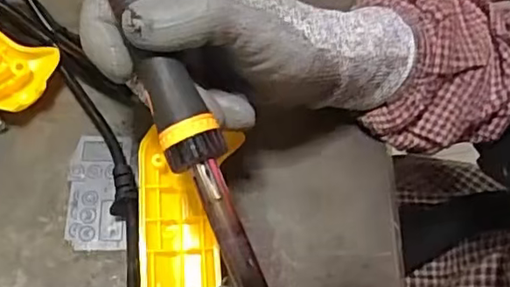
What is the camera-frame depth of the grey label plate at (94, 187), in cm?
32.0
